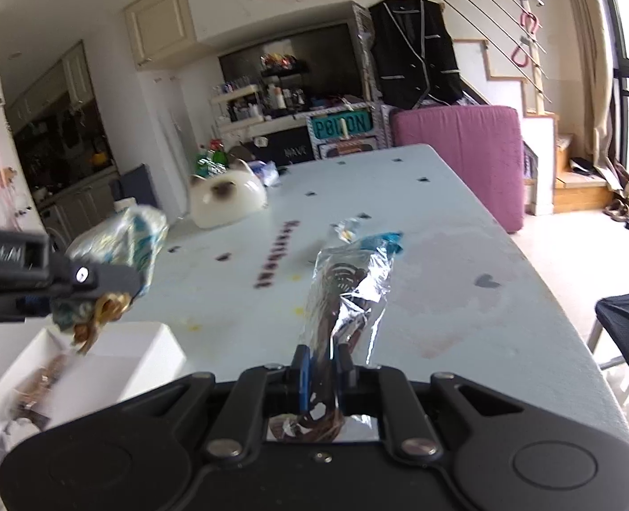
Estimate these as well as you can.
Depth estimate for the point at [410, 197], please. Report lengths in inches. approx. 24 in
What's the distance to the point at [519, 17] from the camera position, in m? approx. 1.32 m
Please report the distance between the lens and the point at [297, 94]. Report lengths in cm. approx. 190 cm
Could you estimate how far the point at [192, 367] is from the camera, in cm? approx. 33 cm
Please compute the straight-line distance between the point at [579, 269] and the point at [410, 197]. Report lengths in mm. approx. 1439 mm
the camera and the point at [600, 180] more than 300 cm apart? no
